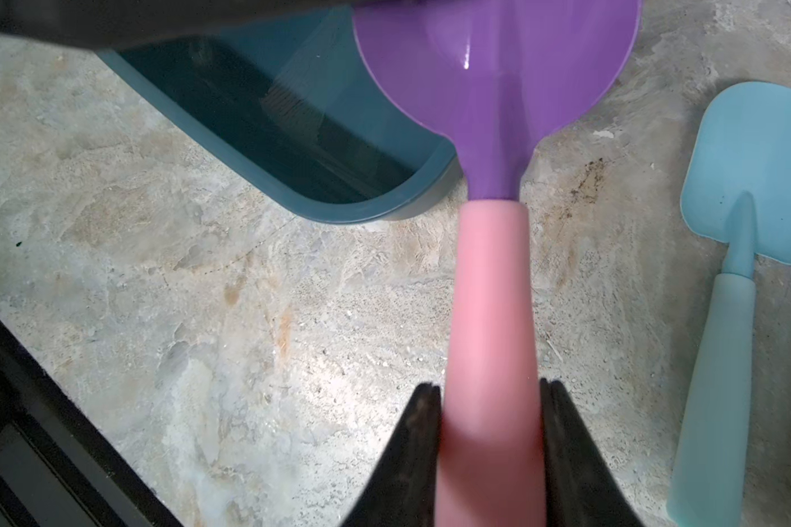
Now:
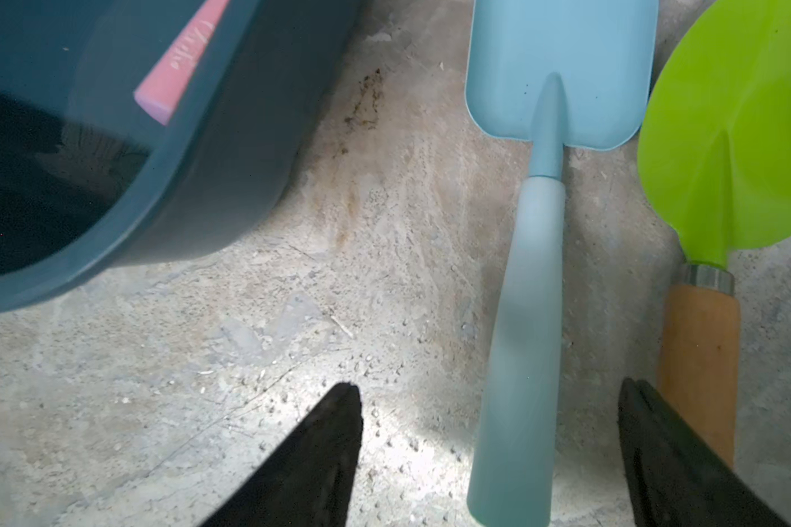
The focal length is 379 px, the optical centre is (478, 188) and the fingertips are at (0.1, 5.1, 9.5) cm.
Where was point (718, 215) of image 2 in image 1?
out of view
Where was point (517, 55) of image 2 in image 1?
[723, 174]
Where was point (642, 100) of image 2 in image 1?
out of view
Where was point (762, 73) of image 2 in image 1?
out of view
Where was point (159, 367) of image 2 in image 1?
[412, 345]
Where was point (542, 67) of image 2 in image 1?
[741, 186]
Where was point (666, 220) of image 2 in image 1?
out of view
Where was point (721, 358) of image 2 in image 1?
out of view
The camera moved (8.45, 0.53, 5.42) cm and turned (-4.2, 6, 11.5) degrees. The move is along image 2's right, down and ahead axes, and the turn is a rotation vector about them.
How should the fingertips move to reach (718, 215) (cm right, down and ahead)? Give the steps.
Match in image 1: out of view, so can't triangulate
Estimated depth: about 13.6 cm
Right of the camera = (x - centre x) * depth / focal length = (718 - 478) * 13.6 / 379 = 8.6 cm
Down from the camera = (y - centre y) * depth / focal length = (215 - 188) * 13.6 / 379 = 1.0 cm
From the fingertips = (right, down, depth) - fingertips = (8.6, 1.0, 13.6) - (0.1, 5.1, 9.5) = (8.5, -4.1, 4.1) cm
Between the fingers? no
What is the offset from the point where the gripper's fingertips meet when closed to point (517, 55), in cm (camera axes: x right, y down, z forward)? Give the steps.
Match in image 1: (723, 174)
Lens distortion: small
With the camera's turn undone = (723, 174) rotated by (4.2, -6, -11.5) degrees = (662, 105)
Disparity in x = 662 - 517 = 145 px
Pixels from centre = 662 - 478 = 184 px
Depth = (focal length * move right - pixels from centre * move ahead) / disparity = (379 * 8.45 - 184 * 5.42) / 145 = (3202.55 - 997.28) / 145 = 2205.27 / 145 = 15.2 cm
Right of the camera: about 1.6 cm
Down from the camera: about -5.0 cm
From the fingertips = (right, down, depth) - fingertips = (1.6, -5.0, 15.2) - (0.1, 5.1, 9.5) = (1.5, -10.1, 5.7) cm
Between the fingers? no
